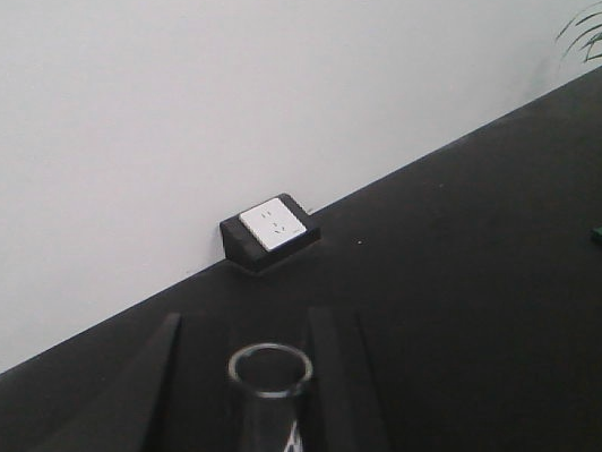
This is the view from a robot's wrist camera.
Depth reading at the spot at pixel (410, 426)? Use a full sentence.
The picture puts the spot at pixel (410, 426) at a depth of 51.5 centimetres.

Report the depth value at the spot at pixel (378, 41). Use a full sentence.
Along the camera's viewing axis, the spot at pixel (378, 41) is 105.5 centimetres out.

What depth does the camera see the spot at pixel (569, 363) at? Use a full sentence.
From the lens, the spot at pixel (569, 363) is about 62.6 centimetres away.

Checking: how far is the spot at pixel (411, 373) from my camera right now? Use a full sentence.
In camera coordinates, the spot at pixel (411, 373) has a depth of 64.2 centimetres.

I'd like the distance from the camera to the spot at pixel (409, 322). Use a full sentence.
Looking through the camera, the spot at pixel (409, 322) is about 72.6 centimetres away.

